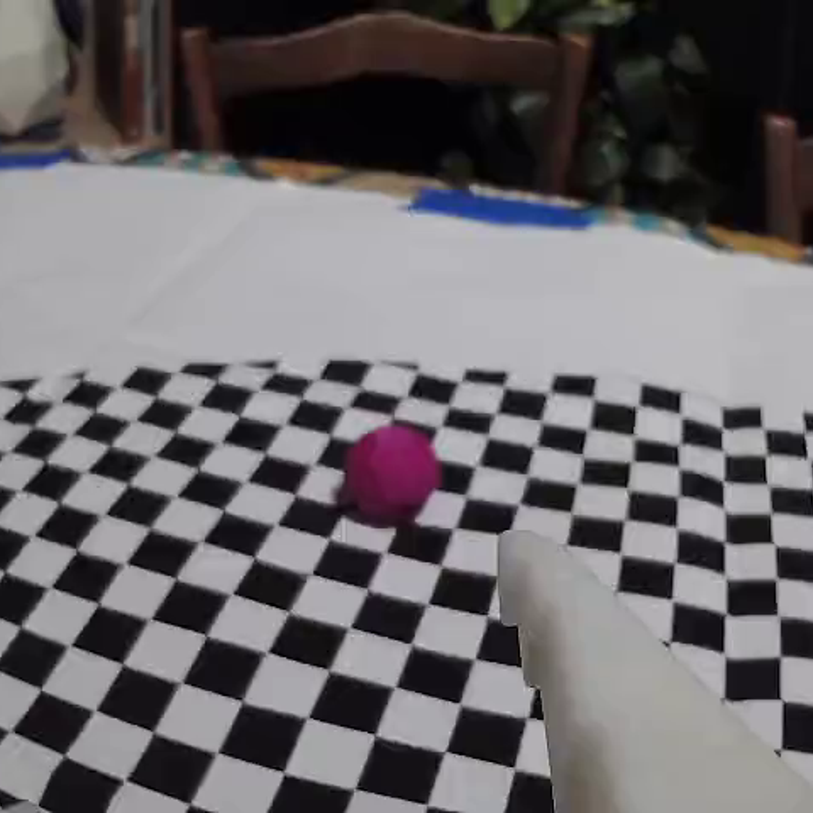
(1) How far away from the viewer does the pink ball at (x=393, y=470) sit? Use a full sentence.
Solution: The z-distance from the camera to the pink ball at (x=393, y=470) is 31.6 cm.
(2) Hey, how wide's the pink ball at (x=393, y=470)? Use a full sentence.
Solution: In reality, the pink ball at (x=393, y=470) is 3.4 cm wide.
